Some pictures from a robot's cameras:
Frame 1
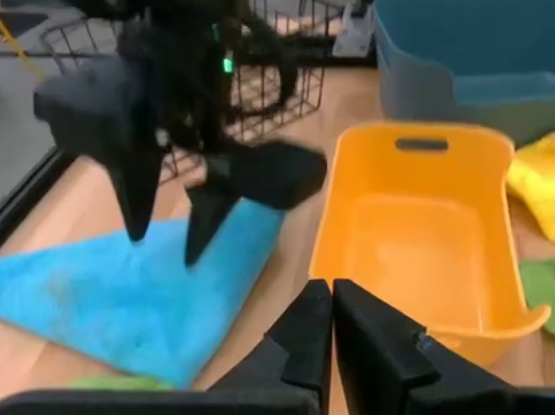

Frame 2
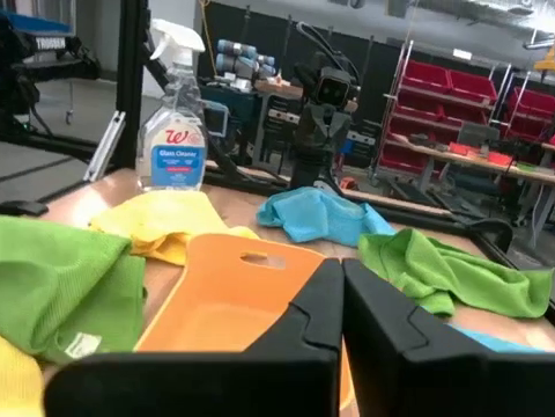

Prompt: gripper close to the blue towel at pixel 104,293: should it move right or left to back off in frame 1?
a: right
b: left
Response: a

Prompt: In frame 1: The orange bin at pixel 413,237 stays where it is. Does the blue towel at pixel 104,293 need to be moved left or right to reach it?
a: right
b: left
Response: a

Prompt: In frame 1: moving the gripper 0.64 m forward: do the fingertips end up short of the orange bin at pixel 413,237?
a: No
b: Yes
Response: a

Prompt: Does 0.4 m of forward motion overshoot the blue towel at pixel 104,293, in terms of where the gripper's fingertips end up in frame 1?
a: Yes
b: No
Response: a

